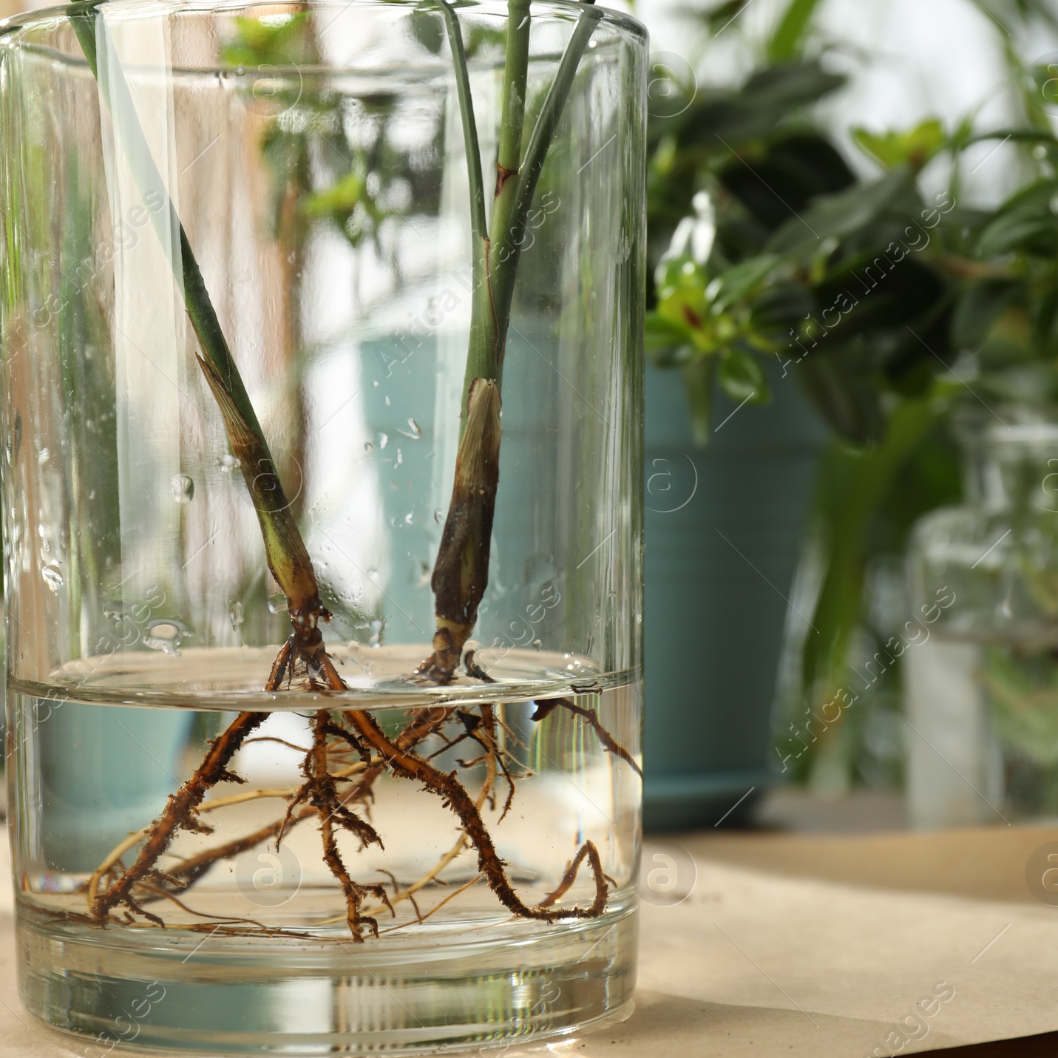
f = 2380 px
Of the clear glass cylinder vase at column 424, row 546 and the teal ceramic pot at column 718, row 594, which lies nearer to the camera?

Looks like the clear glass cylinder vase.

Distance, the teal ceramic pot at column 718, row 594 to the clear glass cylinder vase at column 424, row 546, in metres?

They're about 0.189 metres apart.

